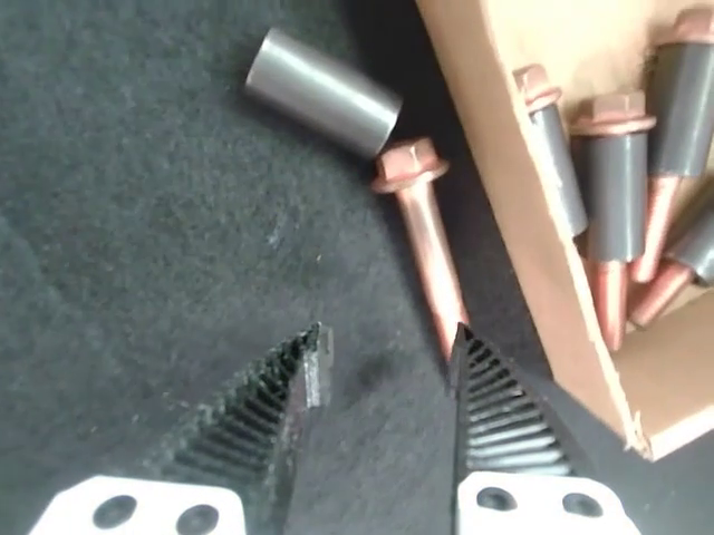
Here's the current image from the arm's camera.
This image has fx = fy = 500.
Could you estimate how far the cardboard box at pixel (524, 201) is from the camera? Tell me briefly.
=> Looks like 0.121 metres.
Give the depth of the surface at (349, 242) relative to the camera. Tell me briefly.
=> It's roughly 0.141 metres from the lens.
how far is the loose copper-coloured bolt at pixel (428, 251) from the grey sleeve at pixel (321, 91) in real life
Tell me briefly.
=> 0.050 metres
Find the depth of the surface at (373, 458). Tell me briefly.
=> It's about 0.157 metres away.
